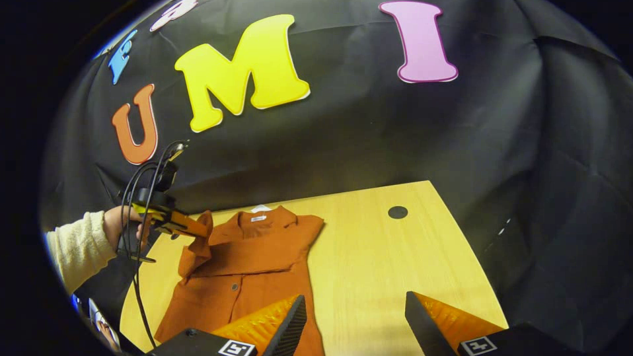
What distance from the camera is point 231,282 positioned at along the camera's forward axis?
0.424 m

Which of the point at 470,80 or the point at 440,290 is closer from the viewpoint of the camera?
the point at 440,290

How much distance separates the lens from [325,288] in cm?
37.3

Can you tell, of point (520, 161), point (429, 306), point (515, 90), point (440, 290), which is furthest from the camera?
point (520, 161)

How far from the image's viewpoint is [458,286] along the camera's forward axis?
279 mm

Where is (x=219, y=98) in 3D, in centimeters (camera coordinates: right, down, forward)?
(-26.7, -24.3, 49.0)

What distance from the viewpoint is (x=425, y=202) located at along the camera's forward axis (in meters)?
0.550

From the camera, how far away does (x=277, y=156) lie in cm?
59.3

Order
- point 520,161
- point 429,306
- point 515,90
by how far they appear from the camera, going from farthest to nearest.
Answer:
point 520,161 → point 515,90 → point 429,306

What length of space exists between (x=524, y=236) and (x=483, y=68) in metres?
0.678

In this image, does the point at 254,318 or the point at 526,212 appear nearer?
the point at 254,318

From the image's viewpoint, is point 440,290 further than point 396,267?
No

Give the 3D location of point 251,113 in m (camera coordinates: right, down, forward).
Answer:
(-0.174, -0.190, 0.515)

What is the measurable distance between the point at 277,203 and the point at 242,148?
10.19 inches

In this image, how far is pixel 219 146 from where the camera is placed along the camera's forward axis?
57.4 cm

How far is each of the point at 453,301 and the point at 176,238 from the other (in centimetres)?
93.9

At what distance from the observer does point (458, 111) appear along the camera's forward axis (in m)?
0.467

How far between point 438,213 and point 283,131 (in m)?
0.481

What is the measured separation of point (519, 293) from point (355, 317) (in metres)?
0.715

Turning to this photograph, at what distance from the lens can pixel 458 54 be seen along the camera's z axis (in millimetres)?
372

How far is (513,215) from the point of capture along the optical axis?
55.8cm

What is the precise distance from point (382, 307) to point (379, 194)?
41.0 centimetres

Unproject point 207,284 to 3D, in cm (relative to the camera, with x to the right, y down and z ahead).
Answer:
(-30.2, 29.3, 43.5)
